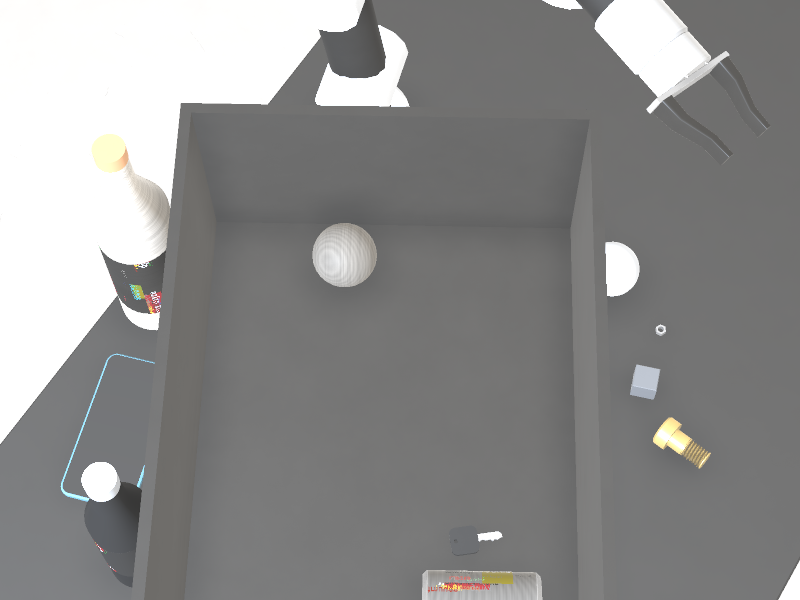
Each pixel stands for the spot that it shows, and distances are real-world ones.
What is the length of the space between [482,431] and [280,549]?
0.767 feet

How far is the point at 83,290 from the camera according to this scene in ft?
7.964

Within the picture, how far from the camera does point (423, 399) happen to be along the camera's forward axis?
1.646m

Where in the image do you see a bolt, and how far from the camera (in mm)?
(680,442), 1600 mm

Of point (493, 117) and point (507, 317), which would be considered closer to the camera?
point (493, 117)

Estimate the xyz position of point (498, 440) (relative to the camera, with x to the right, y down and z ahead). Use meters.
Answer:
(0.099, 0.141, 1.626)

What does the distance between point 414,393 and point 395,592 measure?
0.681ft

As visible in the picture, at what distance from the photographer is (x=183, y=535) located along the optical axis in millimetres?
1546

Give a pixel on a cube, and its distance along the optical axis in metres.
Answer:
[645,382], 1.629 metres

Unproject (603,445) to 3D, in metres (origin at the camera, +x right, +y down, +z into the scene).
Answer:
(0.175, 0.125, 1.392)

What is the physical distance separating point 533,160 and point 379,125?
0.163 metres

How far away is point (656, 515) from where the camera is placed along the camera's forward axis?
1.594 meters

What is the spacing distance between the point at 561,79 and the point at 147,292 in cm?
53.6

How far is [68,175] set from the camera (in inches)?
98.99

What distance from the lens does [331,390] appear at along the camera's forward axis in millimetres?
1652

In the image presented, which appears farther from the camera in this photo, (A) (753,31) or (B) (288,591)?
(A) (753,31)

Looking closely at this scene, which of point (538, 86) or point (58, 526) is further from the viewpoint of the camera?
point (538, 86)

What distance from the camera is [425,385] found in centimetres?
165.3

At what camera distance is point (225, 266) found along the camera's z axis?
5.625 feet
